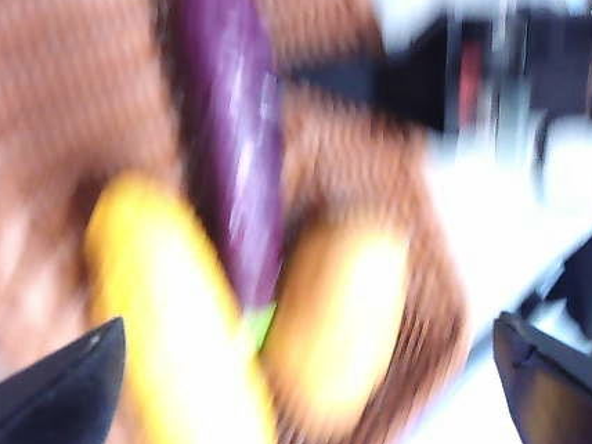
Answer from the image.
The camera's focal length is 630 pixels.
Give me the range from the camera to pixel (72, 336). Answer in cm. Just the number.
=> 27.6
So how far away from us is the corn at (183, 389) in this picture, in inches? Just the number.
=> 9.9
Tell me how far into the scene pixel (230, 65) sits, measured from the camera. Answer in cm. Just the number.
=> 26.3
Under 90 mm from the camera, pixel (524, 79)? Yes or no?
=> No
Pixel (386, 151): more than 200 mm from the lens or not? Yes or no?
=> Yes
